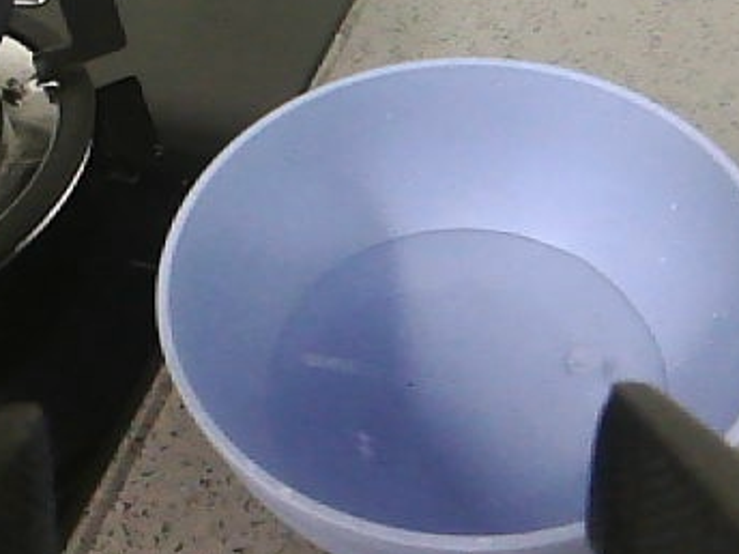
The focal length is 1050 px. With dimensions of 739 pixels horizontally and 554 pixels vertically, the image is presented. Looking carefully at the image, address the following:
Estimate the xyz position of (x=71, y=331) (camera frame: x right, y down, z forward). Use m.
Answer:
(-0.095, 0.017, 0.335)

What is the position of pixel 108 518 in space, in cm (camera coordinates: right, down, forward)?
(-7.3, 6.7, 30.0)

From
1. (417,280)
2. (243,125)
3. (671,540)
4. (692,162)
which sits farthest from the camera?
(243,125)

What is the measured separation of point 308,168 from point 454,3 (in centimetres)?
16.2

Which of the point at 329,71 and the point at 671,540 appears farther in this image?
the point at 329,71

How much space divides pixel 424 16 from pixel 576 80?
15.5cm

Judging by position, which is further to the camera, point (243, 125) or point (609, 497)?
point (243, 125)

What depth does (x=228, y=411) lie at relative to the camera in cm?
27.3

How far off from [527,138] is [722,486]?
0.23m

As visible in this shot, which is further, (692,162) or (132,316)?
(132,316)

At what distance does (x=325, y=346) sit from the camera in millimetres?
318

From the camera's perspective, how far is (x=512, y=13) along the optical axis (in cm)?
42.9

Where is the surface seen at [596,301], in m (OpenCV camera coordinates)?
(0.067, 0.007, 0.316)

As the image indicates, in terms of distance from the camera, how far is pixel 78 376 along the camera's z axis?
1.064 ft

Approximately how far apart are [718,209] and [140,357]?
174mm

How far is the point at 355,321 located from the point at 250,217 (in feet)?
0.16

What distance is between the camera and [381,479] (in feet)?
0.96

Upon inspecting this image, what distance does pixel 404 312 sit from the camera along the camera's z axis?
1.056 ft

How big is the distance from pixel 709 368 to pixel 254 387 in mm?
121

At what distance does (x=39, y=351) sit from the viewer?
33.2 cm

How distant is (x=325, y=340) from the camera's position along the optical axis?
319mm

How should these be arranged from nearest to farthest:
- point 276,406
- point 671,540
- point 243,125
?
point 671,540
point 276,406
point 243,125

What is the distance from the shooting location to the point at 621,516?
0.357 feet
